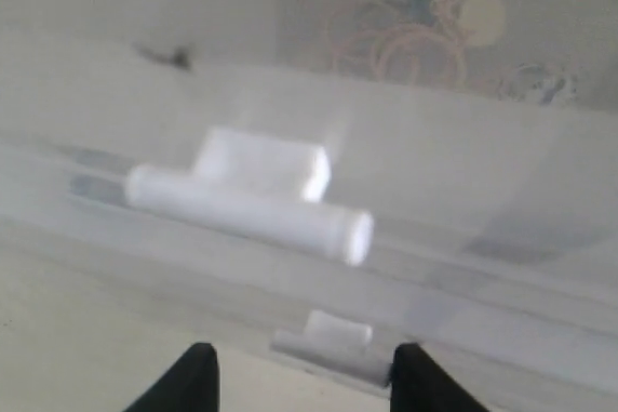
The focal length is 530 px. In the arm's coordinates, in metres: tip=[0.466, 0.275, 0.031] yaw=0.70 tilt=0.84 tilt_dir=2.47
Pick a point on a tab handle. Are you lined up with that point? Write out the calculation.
Tab handle: pixel (251, 211)
Where the gripper would land if lowered straight down: (310, 378)
Error right in the picture ≈ 0.007 m, ignoring height (the point only appears left of the landing spot because of the viewpoint)
Error up in the picture ≈ 0.003 m
Picture right, in the arm's axes = (cos(yaw), sin(yaw)) = (cos(0.70), sin(0.70)) = (0.765, 0.644)
Picture up, in the arm's axes = (-sin(yaw), cos(yaw)) = (-0.644, 0.765)
Move = error right × picture right + error up × picture up = 0.007 × (0.765, 0.644) + 0.003 × (-0.644, 0.765) = (0.003, 0.007) m
New position = tip + move = (0.466, 0.275) + (0.003, 0.007) = (0.469, 0.282) m
Length of the move = √(0.003² + 0.007²) = 0.008 m
Lined up (within 0.02 m)? 0.008 < 0.02, so yes
